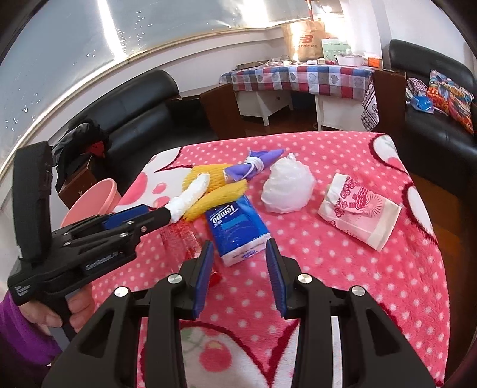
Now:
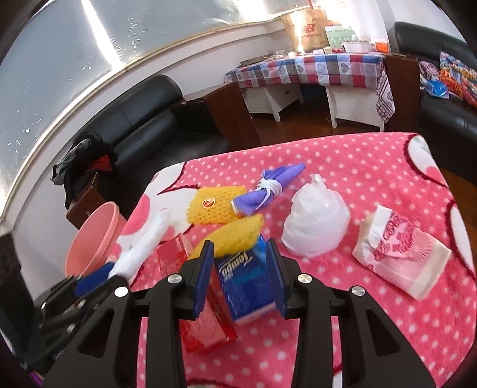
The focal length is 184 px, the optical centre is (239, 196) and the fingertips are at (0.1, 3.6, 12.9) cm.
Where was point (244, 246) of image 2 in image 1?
[231, 200]
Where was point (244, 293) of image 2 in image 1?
[230, 234]
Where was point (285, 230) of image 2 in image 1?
[263, 190]
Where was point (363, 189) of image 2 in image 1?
[330, 170]
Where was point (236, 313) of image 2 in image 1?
[222, 249]
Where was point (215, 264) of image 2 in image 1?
[207, 216]
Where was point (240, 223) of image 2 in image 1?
[228, 185]
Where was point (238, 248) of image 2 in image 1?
[225, 200]
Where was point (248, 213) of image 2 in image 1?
[236, 180]
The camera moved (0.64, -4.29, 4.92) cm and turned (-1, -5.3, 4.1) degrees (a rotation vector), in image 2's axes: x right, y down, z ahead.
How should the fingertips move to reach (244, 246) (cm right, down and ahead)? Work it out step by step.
Match in image 1: (231, 200)
Lens distortion: small
Corrected for the turn = (231, 200) rotated by (1, 5.3, -4.1) degrees = (248, 197)
Shift in y = 197 − 246 = -49 px
Pixels from centre = 197 − 196 = 1 px
Depth = (focal length × move down − pixels from centre × move ahead) / shift = (184 × (-4.29) − 1 × 4.92) / (-49) = (-789.36 − 4.92) / (-49) = -794.28 / (-49) = 16.2 cm
Right of the camera = (x − centre x) × depth / focal length = (244 − 239) × 16.2 / 184 = 0.4 cm
Down from the camera = (y − centre y) × depth / focal length = (246 − 196) × 16.2 / 184 = 4.4 cm
Offset = (right, down, depth) − fingertips = (0.4, 4.4, 16.2) − (0.1, 3.6, 12.9) = (0.3, 0.8, 3.3) cm
If I closed now, would that point be between the fingertips? no
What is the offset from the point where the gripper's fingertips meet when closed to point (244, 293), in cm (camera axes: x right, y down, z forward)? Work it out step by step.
Match in image 1: (230, 234)
Lens distortion: too large to triangulate
Estimated depth ≈ 13.1 cm
Right of the camera ≈ 0.4 cm
Down from the camera ≈ 7.6 cm
Offset = (right, down, depth) − fingertips = (0.4, 7.6, 13.1) − (0.1, 3.6, 12.9) = (0.3, 4.0, 0.2) cm
If I closed now, would that point be between the fingertips? no
